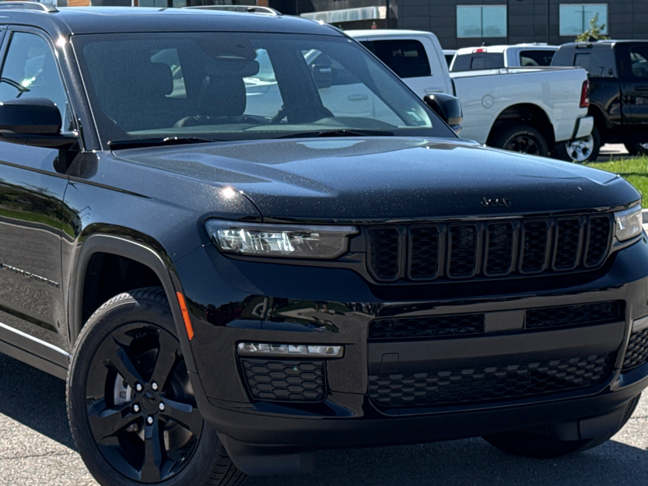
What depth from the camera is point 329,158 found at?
17.3 ft

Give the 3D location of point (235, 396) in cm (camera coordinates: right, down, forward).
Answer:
(-29, 50, 465)

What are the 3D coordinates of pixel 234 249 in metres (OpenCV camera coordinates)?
(-0.29, 0.02, 4.67)

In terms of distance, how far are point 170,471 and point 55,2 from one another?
9.42ft

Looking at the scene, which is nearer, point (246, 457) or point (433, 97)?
point (246, 457)

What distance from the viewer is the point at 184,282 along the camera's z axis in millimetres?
4728

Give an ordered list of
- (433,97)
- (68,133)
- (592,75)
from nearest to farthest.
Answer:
(68,133) → (433,97) → (592,75)

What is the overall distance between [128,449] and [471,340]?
1390 mm

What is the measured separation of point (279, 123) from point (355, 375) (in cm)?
170

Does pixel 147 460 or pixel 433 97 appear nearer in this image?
pixel 147 460

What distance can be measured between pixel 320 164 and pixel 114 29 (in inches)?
57.3

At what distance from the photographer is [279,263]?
462 centimetres

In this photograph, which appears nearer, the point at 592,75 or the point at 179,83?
the point at 179,83

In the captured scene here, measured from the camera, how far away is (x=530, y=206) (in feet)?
15.9

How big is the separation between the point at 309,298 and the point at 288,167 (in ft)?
2.21

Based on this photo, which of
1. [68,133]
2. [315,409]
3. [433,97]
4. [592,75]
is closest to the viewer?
[315,409]

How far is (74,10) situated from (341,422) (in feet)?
8.55

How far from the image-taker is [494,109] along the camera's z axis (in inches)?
724

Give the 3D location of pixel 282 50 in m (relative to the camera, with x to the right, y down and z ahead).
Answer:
(-0.19, -0.86, 6.45)

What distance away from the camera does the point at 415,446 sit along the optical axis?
242 inches

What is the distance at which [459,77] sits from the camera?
60.5 feet

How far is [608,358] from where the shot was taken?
5.10 meters

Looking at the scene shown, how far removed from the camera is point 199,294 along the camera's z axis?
4675 mm
